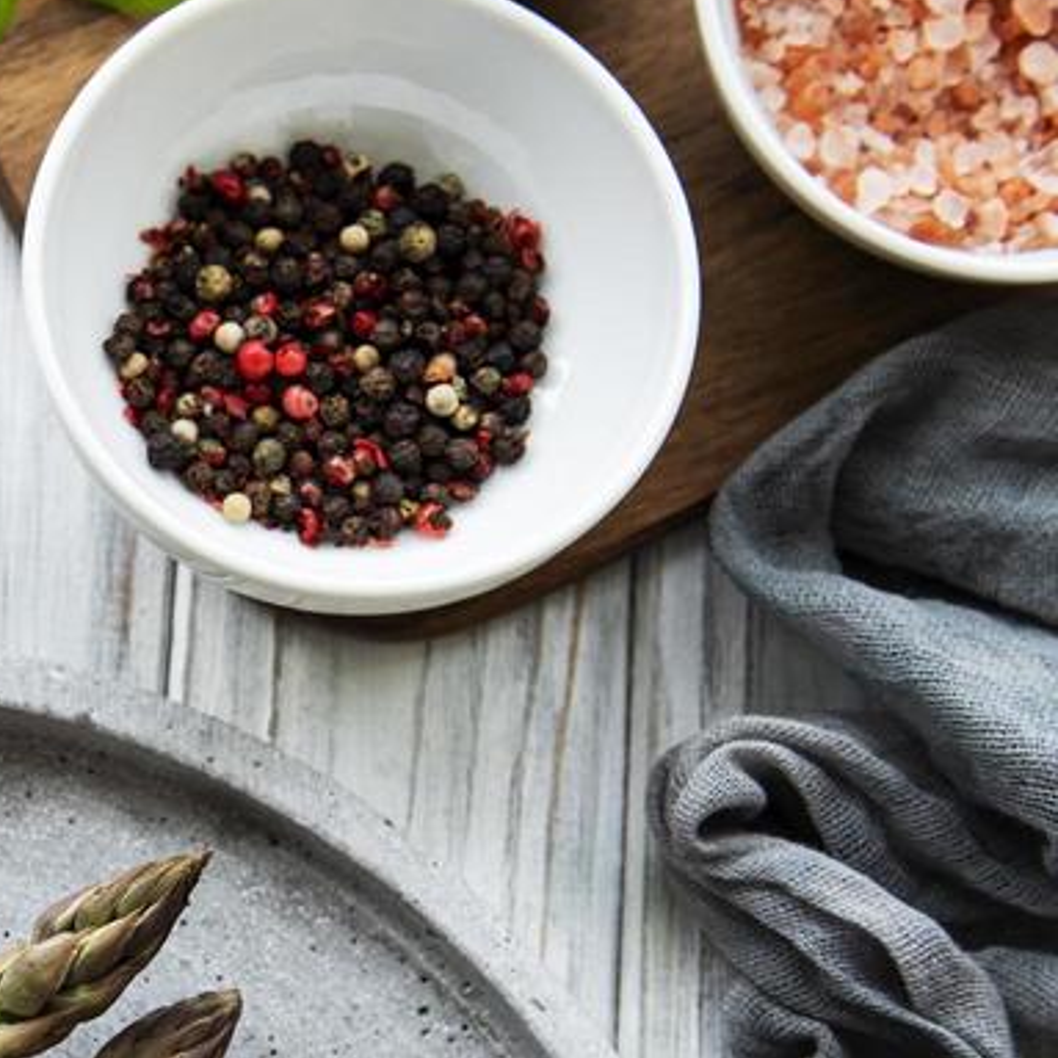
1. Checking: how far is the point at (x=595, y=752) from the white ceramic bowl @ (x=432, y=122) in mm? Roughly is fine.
105
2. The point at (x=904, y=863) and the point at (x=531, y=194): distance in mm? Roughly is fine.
122
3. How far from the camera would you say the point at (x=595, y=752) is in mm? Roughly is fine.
626
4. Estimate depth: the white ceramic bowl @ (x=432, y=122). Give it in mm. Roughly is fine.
613
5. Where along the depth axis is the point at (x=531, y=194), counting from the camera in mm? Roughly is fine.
611
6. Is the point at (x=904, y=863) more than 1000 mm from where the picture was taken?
no
